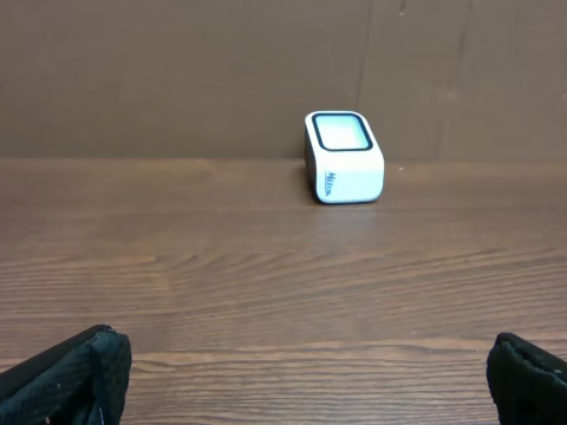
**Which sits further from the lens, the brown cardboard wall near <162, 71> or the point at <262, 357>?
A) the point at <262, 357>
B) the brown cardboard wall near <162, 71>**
B

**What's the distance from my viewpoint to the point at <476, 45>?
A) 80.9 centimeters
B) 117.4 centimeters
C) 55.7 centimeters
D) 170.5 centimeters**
C

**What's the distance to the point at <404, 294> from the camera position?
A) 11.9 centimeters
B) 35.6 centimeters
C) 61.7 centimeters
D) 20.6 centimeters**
B

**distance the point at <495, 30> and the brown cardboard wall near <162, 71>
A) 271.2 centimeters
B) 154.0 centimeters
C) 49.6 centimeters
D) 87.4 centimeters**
C

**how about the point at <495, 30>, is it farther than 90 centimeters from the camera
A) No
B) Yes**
A

